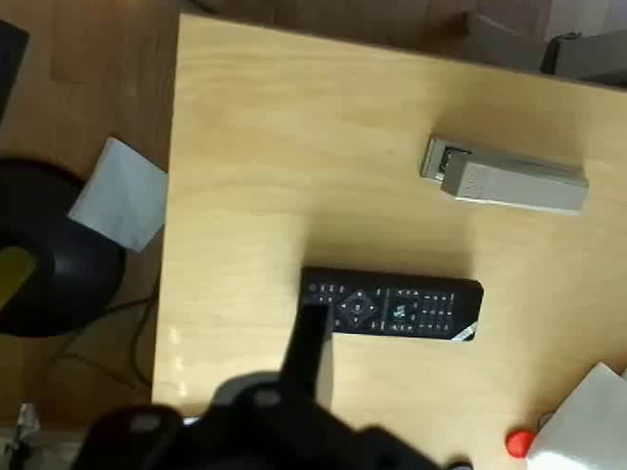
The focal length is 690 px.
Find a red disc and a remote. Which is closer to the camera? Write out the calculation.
Red disc: pixel (522, 437), depth ~ 68.6 cm
Remote: pixel (400, 305), depth ~ 58.7 cm
Compare the depths: 58.7 < 68.6
Closer: remote
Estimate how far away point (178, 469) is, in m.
0.11
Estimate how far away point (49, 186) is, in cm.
121.1
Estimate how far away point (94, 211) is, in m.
1.24
